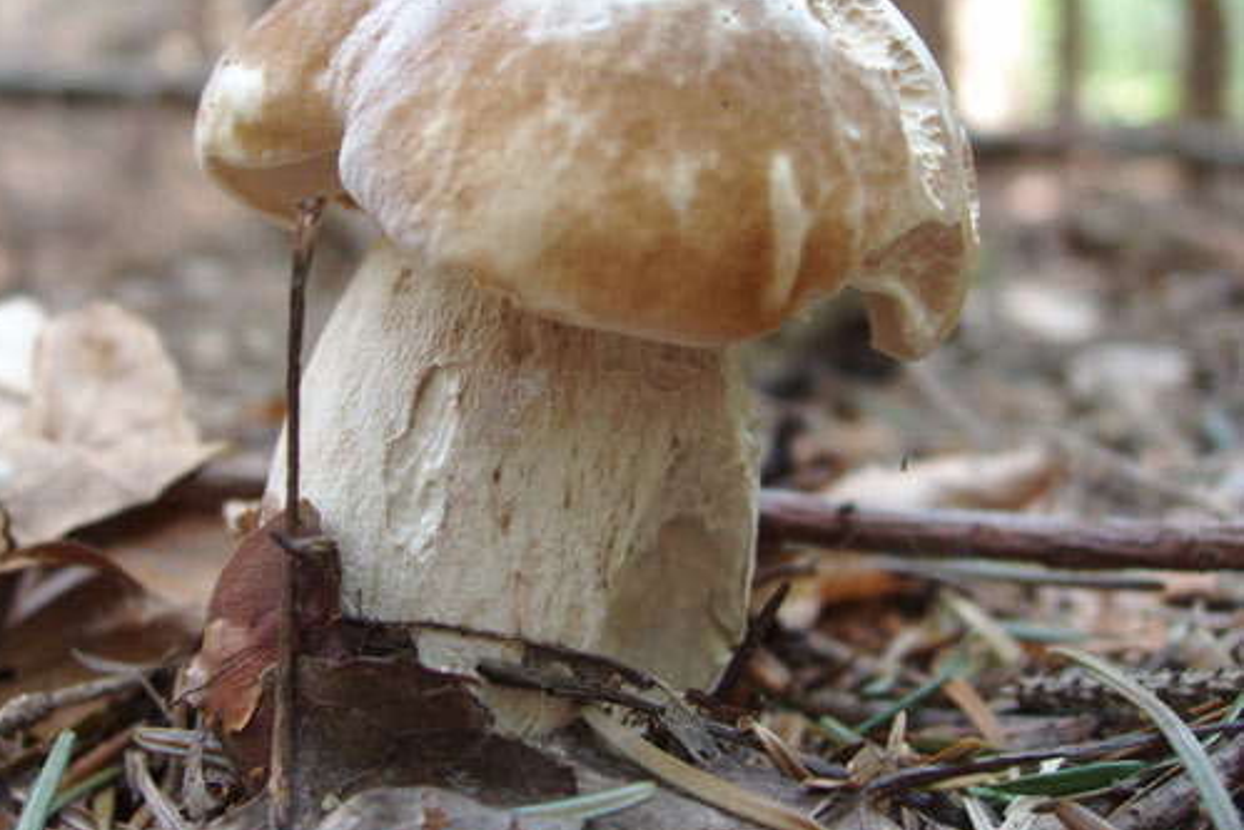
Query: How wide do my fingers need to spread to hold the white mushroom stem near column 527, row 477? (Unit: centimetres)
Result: About 5.5 cm
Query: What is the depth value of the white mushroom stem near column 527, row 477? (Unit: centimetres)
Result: About 15.9 cm
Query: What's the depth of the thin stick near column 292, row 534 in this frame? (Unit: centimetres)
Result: About 15.2 cm
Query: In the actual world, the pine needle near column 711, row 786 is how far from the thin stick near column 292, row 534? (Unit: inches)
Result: About 2.0 in
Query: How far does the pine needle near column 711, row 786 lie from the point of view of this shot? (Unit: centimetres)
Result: About 15.2 cm
